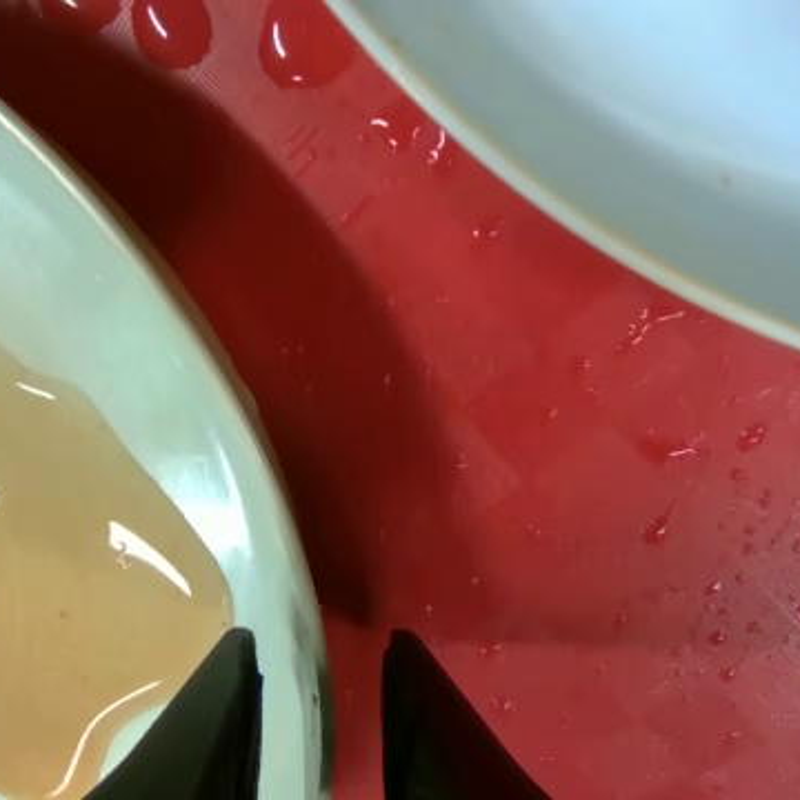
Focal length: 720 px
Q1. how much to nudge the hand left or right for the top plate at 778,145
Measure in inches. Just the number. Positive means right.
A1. 1.8

